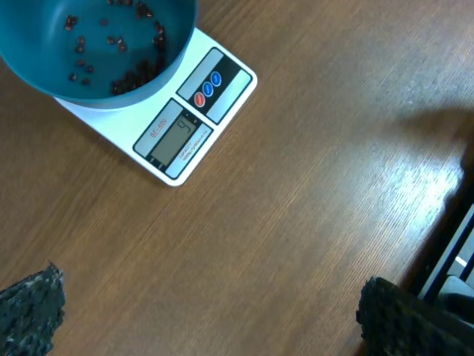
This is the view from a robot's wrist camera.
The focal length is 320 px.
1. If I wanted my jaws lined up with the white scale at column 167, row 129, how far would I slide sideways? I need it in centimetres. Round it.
left by 5 cm
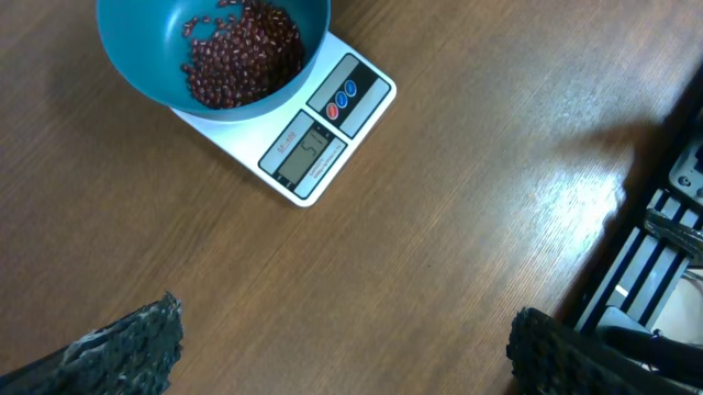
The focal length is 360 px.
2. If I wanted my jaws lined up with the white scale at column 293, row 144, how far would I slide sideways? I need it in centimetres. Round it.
left by 5 cm
